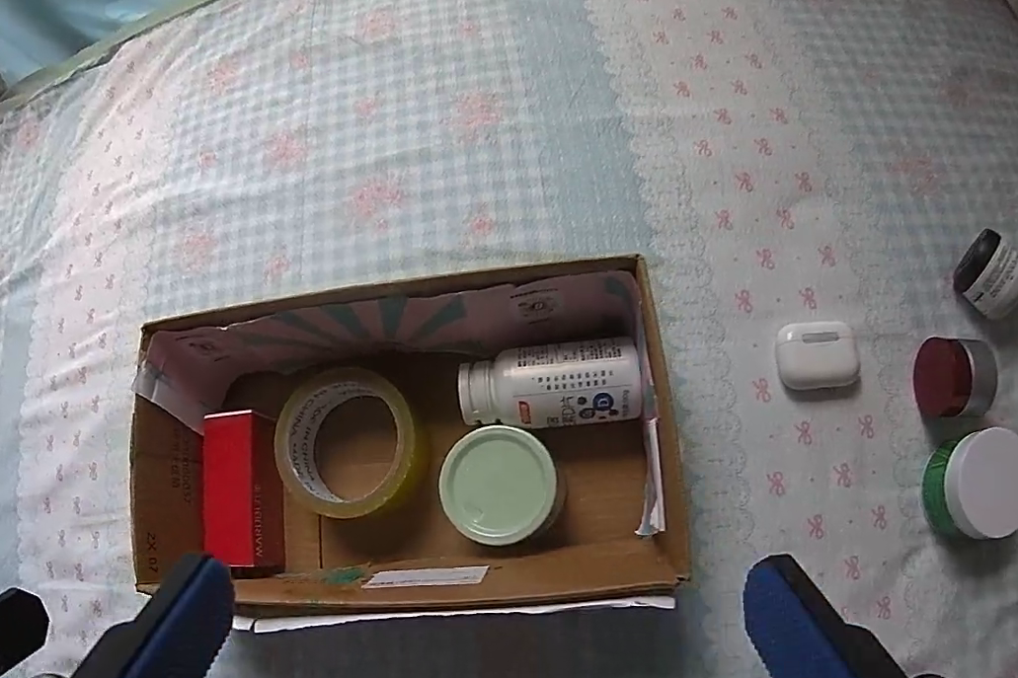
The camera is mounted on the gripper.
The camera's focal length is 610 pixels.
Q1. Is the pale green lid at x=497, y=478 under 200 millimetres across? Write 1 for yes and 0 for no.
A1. 1

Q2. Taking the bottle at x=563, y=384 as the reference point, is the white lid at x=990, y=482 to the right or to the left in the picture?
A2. right

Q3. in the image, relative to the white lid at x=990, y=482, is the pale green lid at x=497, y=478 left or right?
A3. left

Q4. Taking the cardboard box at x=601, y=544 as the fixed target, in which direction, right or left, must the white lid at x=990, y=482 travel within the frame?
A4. left

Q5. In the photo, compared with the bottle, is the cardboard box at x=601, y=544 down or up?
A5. down

